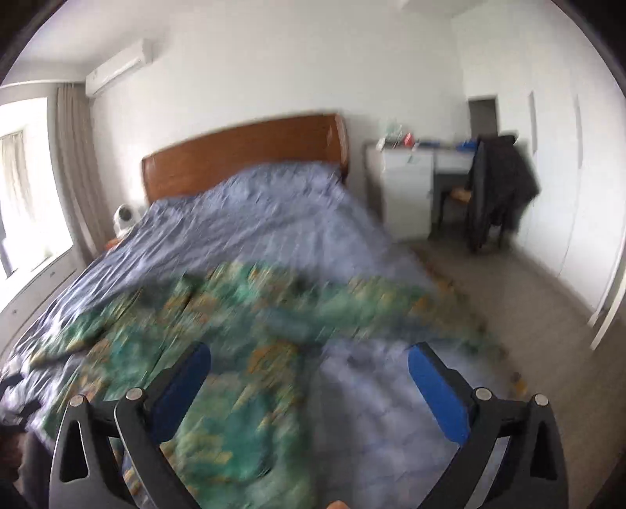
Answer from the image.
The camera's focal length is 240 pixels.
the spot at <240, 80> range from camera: 1.50 m
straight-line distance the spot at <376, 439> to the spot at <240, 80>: 2.28 m
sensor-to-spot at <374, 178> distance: 1.76 m
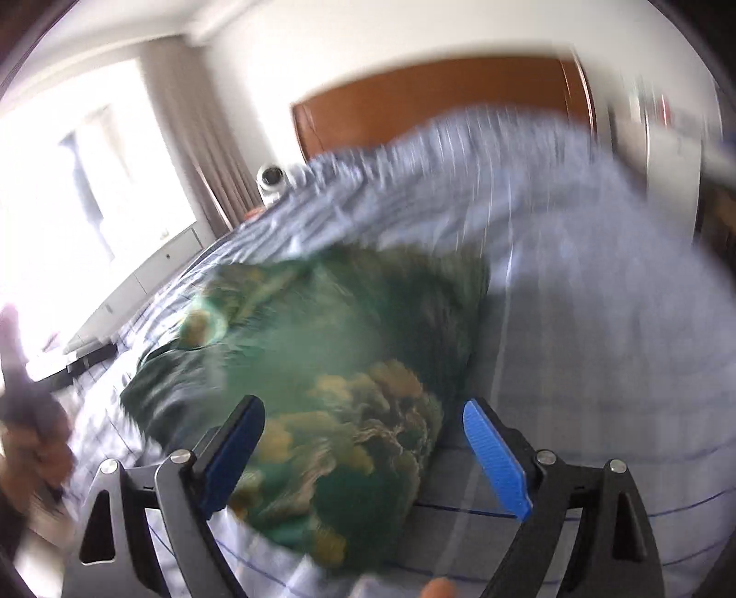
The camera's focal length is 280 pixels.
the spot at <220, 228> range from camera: 2.10 m
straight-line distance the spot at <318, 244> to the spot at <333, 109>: 1.35 m
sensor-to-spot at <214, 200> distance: 1.94 m
